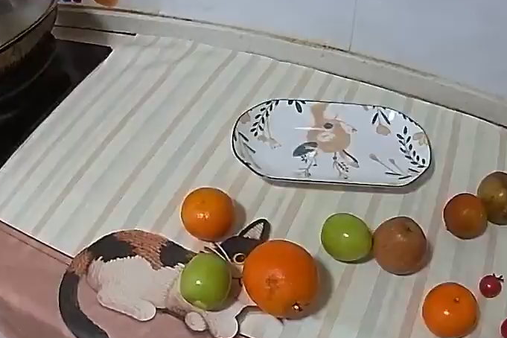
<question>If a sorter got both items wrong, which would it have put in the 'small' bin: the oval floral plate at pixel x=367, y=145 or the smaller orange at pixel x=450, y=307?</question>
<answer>the oval floral plate</answer>
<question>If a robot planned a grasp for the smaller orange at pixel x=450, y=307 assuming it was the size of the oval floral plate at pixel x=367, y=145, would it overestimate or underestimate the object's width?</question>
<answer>overestimate</answer>
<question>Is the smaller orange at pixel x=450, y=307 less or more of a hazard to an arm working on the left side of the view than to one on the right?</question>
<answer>less</answer>
